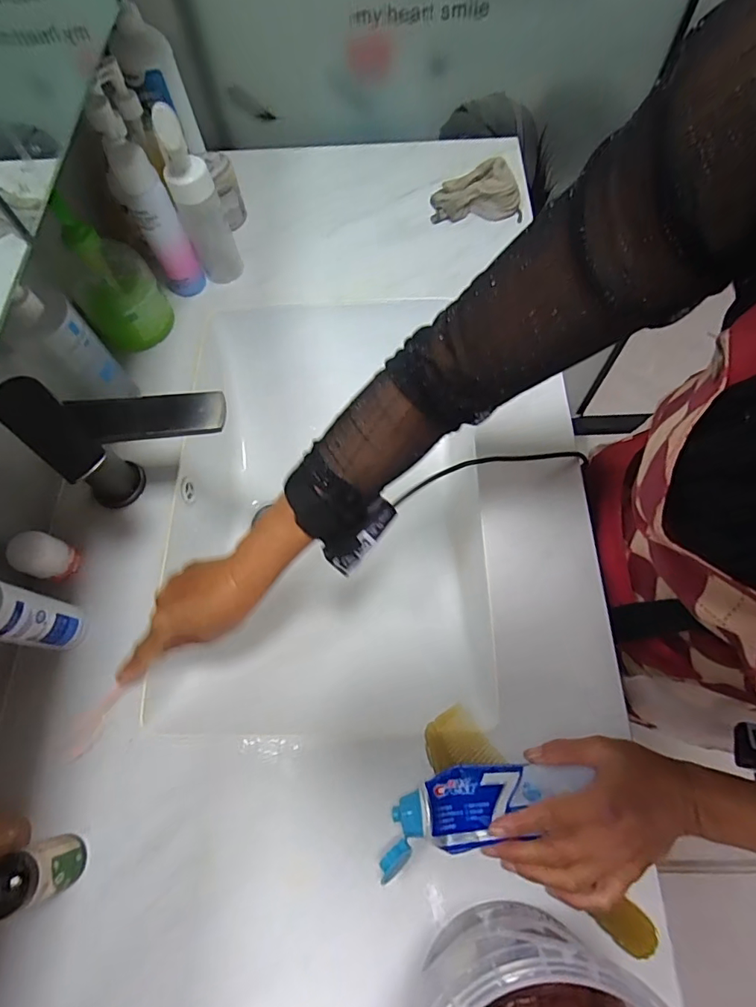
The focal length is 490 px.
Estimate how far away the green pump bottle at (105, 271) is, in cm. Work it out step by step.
Endpoints: (52, 192), (156, 346)
True size: about 20.0 cm
Size in the image = sqrt((156 - 52)^2 + (346 - 192)^2) = 186 px
Distance from the camera = focal length * true size / size in the image = 490 * 20.0 / 186 = 52.7 cm
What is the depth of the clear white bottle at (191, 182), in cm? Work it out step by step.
Endpoints: (156, 103), (228, 284)
True size: about 21.7 cm
Size in the image = sqrt((228 - 156)^2 + (284 - 103)^2) = 195 px
Distance from the camera = focal length * true size / size in the image = 490 * 21.7 / 195 = 54.5 cm
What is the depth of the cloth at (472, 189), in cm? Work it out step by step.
Endpoints: (430, 197), (520, 197)
True size: about 11.9 cm
Size in the image = 520 - 430 = 90 px
Distance from the camera = focal length * true size / size in the image = 490 * 11.9 / 90 = 64.8 cm
